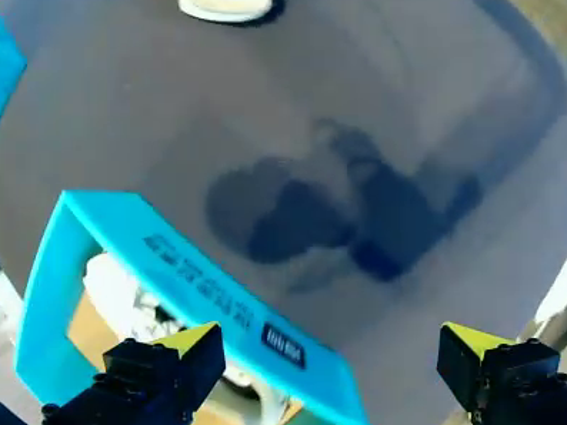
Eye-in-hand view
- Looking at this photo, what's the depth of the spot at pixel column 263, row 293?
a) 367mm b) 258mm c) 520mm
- a
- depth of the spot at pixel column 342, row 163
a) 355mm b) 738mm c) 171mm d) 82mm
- a
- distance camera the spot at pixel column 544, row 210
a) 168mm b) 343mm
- b
